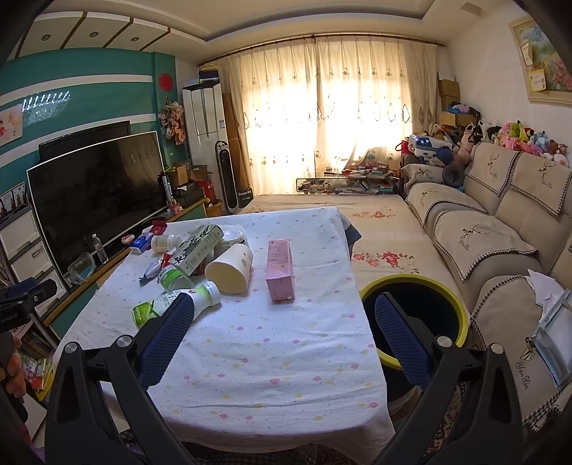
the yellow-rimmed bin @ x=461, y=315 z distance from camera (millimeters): 290
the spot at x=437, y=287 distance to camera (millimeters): 374
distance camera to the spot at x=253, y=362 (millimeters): 250
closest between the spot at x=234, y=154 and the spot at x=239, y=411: spot at x=239, y=411
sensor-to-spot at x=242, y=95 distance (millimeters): 2606
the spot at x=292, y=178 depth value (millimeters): 3009
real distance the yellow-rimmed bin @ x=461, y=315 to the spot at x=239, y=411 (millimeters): 401
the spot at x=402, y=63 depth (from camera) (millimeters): 1871
